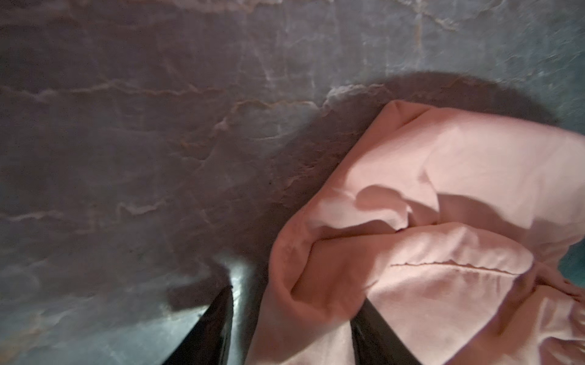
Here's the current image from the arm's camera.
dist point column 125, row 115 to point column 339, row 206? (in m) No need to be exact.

0.09 meters

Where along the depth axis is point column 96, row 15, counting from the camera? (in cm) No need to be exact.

7 centimeters

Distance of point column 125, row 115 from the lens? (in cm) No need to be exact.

7 centimeters

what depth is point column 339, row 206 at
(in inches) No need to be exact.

4 inches

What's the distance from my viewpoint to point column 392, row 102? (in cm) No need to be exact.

11 centimeters

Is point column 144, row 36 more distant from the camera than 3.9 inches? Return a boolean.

false

